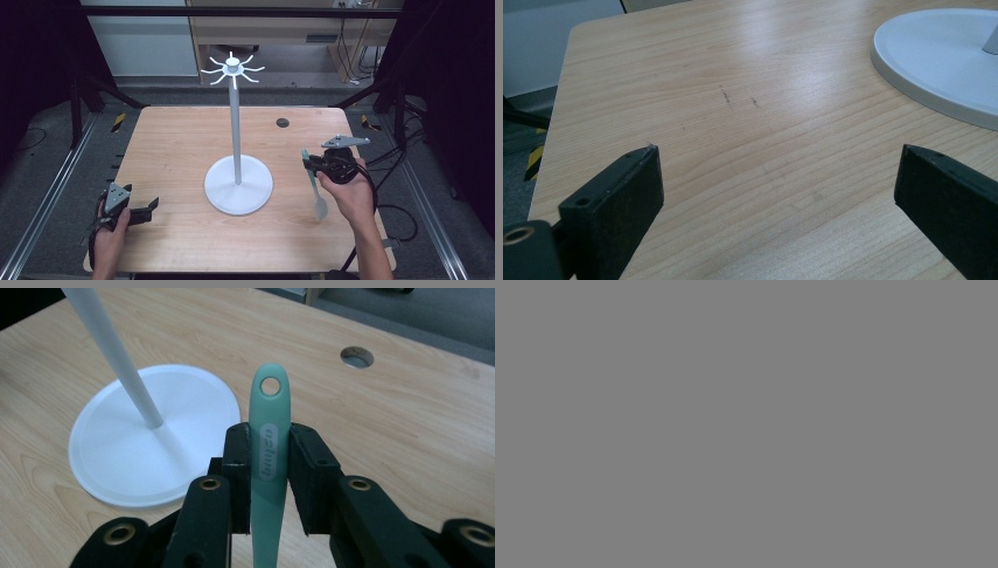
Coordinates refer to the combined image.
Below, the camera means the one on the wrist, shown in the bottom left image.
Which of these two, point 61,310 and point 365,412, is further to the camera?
point 61,310

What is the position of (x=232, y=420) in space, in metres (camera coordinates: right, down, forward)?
(-0.019, -0.009, 0.310)

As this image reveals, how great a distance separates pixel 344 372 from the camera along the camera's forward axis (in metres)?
0.368

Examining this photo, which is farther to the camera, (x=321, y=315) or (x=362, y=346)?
(x=321, y=315)

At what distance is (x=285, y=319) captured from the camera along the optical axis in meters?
0.445

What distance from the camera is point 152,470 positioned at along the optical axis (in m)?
0.278

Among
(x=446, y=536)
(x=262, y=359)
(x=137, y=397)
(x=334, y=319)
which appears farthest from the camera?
(x=334, y=319)

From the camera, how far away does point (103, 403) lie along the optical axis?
0.334m

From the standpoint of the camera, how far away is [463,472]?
0.906 feet

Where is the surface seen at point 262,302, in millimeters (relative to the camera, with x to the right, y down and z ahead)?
(28, -236, 477)

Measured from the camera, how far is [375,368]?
0.370 m

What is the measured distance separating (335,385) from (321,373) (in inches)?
1.10

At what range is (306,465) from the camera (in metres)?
0.080

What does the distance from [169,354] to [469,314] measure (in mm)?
1807

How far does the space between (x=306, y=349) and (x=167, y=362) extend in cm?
21.7

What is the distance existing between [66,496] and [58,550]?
56 millimetres

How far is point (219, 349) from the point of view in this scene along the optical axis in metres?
0.404
